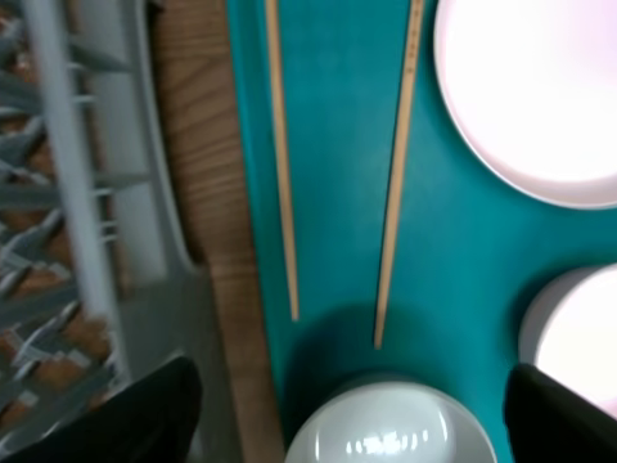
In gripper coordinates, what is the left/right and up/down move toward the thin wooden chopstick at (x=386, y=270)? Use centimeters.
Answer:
right: 2.0; down: 6.4
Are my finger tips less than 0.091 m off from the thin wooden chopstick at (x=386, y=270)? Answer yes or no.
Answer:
no
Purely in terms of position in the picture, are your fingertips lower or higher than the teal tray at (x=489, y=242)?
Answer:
lower
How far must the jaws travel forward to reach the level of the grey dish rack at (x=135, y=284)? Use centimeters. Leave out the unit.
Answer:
8.2
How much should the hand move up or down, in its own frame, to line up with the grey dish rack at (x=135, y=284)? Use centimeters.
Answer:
down: 2.8
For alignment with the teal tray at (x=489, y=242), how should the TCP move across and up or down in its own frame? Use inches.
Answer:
right: 3.4; down: 2.0
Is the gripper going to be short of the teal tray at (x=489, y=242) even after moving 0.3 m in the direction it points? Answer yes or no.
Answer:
no
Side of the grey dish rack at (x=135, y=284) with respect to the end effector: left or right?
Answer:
left
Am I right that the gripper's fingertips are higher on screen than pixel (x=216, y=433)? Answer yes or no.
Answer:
yes
